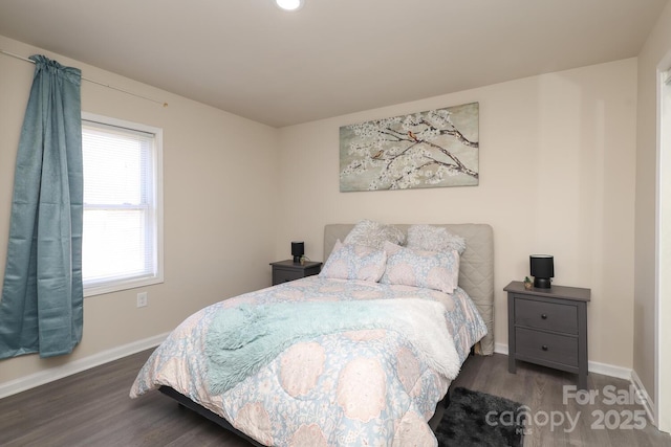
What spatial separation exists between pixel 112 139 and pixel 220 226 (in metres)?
1.35

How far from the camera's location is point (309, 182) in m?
4.30

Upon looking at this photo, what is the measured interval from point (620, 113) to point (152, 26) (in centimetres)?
347

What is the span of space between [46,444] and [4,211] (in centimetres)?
159

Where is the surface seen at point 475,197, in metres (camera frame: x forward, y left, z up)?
(3.19, -1.35, 0.25)

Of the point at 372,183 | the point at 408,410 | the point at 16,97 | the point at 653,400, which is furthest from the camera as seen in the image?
the point at 372,183

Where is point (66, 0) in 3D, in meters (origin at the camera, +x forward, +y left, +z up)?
(1.92, 1.56, 1.30)

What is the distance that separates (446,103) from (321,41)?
1553mm

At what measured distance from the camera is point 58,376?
8.46 feet

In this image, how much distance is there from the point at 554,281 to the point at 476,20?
217 centimetres

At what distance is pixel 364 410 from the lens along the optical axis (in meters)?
1.30

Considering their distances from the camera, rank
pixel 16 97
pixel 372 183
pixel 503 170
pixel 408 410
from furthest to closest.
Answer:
1. pixel 372 183
2. pixel 503 170
3. pixel 16 97
4. pixel 408 410

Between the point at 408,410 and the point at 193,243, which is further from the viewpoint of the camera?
the point at 193,243

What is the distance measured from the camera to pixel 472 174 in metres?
3.17

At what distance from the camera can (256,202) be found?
4270mm

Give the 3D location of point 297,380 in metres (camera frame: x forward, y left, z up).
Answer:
(1.51, 0.17, -0.72)

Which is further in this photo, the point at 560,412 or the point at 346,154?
the point at 346,154

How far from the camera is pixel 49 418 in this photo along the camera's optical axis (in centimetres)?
207

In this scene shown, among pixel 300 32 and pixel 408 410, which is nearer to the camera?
pixel 408 410

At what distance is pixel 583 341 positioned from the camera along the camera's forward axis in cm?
238

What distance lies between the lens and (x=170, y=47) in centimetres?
242

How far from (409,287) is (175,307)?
2379 millimetres

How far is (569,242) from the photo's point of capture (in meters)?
2.77
